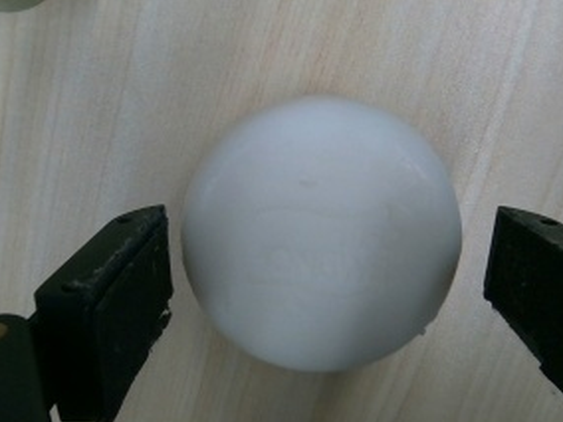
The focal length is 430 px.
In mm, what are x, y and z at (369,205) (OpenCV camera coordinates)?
(16, -1, 79)

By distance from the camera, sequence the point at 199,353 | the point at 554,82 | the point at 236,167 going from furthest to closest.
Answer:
the point at 199,353
the point at 554,82
the point at 236,167

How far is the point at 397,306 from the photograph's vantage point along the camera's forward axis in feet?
0.312

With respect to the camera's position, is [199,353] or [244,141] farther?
[199,353]

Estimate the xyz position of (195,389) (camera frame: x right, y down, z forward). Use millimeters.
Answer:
(-28, 58, 140)

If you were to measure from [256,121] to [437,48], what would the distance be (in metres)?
0.067

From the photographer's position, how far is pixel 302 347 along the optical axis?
0.320ft

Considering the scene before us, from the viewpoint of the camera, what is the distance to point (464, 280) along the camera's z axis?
0.130 meters

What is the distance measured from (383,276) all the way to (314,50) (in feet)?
0.214

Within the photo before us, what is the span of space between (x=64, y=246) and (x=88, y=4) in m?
0.071

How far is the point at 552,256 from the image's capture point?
7.6 centimetres

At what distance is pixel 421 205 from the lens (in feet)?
0.298

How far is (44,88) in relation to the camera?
0.123m

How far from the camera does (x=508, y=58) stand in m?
0.117

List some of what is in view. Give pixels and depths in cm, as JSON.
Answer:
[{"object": "white ball", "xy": [322, 234], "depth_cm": 7.7}]

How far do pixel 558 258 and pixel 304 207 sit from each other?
0.150 feet

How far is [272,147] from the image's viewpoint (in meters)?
0.077

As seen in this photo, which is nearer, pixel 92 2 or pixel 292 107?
pixel 292 107
